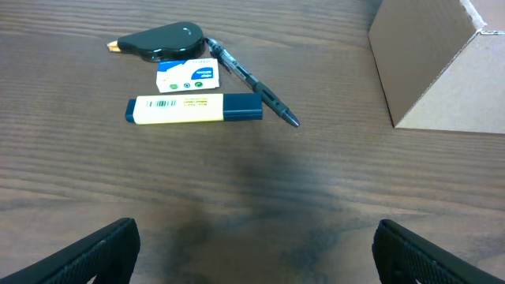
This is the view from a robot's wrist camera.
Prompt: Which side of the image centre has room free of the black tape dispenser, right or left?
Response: Right

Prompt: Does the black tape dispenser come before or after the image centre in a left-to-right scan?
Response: Before

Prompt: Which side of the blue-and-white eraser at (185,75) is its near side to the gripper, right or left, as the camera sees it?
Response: Right

